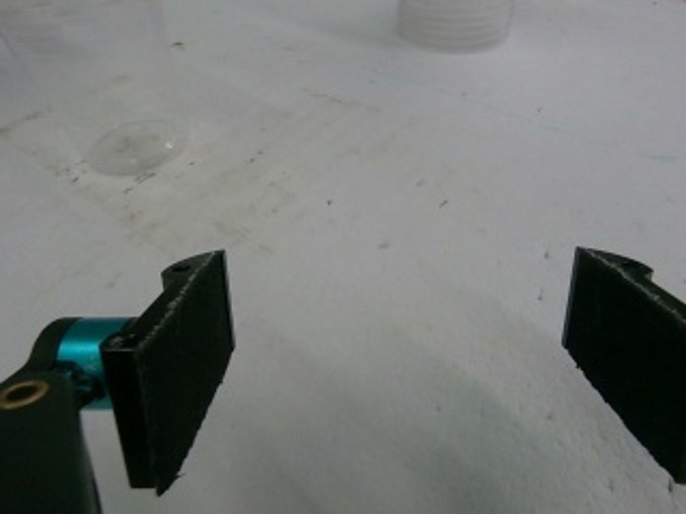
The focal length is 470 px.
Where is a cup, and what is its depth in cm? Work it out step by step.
Location: (449, 26)
Opposite edges: (399, 25), (509, 25)
Span in pixels = 509 − 399 = 110 px
Actual span ≈ 6.4 cm
Depth = focal length × actual span ÷ span in pixels = 470 × 6.4 ÷ 110 = 27.3 cm
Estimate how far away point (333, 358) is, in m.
0.135
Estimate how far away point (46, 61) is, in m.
0.164
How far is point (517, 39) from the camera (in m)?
0.282
